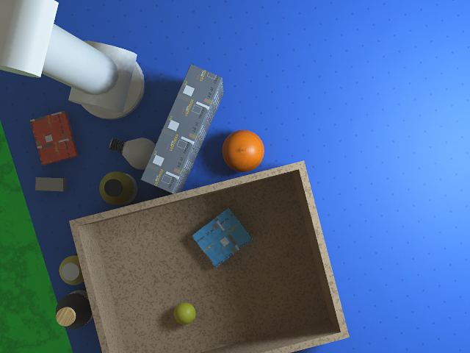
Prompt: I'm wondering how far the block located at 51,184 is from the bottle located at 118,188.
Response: 0.19 meters.

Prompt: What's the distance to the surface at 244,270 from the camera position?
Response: 2.14 meters.

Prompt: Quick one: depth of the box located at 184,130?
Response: 1.87 meters.

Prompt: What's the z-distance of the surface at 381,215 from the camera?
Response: 2.14 meters.

